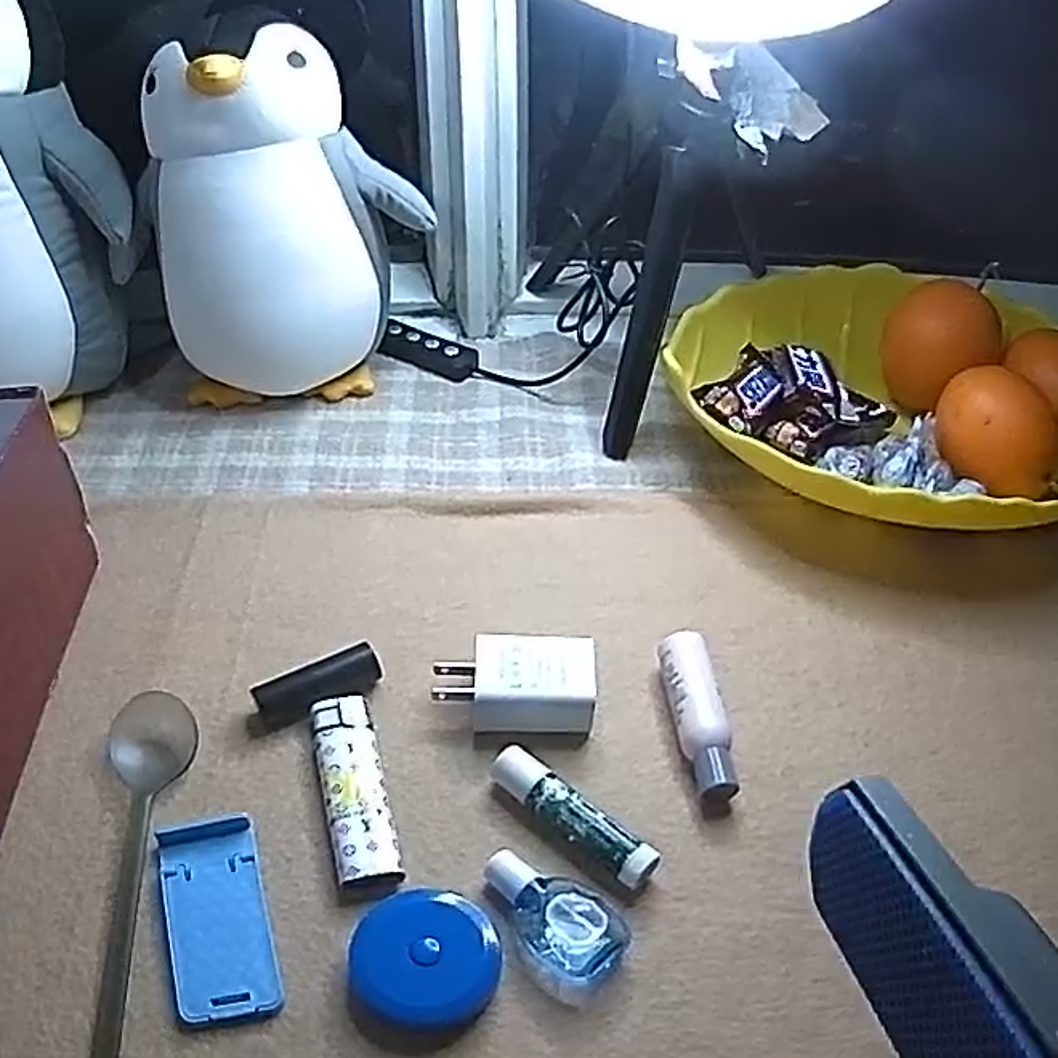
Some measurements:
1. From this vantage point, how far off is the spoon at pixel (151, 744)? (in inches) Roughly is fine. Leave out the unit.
15
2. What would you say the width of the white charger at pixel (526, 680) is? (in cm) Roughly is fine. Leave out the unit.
4
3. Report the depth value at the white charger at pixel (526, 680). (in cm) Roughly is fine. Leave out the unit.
37
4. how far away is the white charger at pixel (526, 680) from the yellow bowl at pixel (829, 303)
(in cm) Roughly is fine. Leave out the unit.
33
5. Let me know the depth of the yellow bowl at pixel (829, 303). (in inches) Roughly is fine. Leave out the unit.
21
